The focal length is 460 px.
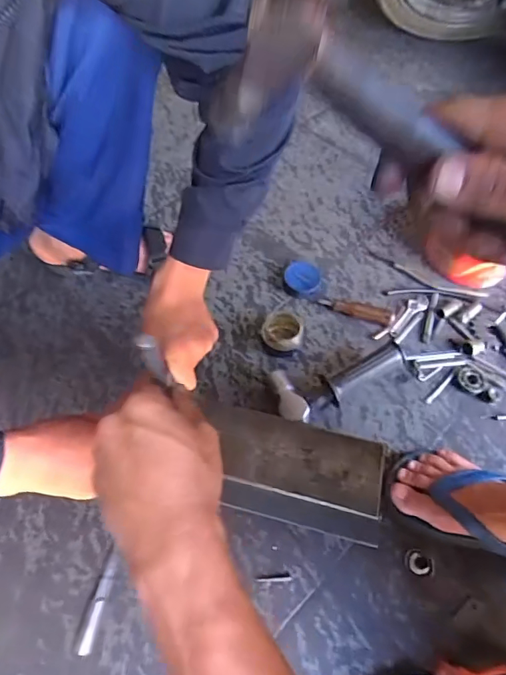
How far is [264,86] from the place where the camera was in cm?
19.4

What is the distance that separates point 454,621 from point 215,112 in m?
0.594

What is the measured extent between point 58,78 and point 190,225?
0.165 metres

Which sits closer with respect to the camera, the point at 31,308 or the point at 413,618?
the point at 413,618

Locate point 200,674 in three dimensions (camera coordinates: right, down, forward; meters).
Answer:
(-0.026, 0.168, 0.229)

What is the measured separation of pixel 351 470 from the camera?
450mm

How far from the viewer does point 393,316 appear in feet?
2.304

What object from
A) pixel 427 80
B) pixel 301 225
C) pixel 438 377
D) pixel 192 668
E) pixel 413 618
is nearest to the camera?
pixel 192 668

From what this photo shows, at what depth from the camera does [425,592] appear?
0.527 m

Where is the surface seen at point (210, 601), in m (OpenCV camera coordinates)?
(-0.022, 0.139, 0.242)

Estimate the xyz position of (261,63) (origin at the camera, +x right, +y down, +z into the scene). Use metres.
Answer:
(0.003, -0.110, 0.185)

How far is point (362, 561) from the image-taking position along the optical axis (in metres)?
0.542

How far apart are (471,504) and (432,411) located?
15.0 centimetres

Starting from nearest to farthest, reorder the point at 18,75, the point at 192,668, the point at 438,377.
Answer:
the point at 192,668 < the point at 18,75 < the point at 438,377

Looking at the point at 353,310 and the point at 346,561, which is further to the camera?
the point at 353,310

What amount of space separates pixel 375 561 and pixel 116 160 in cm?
54.2

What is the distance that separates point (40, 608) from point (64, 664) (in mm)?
62

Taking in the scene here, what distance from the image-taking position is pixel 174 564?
252 mm

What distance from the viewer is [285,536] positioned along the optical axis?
550 mm

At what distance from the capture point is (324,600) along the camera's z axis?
52.2 centimetres

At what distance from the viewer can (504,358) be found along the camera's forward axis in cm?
68.1

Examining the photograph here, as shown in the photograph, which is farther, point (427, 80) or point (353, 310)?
point (427, 80)

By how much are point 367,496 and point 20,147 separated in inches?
17.11
